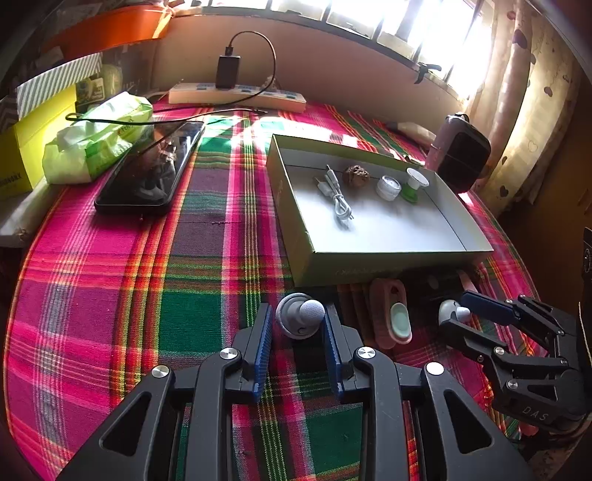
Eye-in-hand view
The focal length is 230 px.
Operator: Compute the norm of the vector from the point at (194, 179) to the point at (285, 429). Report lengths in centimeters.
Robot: Roughly 20.1 cm
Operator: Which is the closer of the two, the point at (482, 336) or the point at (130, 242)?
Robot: The point at (482, 336)
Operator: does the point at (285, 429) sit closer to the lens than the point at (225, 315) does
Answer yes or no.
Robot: Yes
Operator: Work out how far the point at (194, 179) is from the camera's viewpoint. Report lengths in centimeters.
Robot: Roughly 18.4 cm
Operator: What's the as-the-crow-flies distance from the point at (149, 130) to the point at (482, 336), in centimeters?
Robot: Roughly 36.6 cm
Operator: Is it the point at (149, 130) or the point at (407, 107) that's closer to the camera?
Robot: The point at (149, 130)
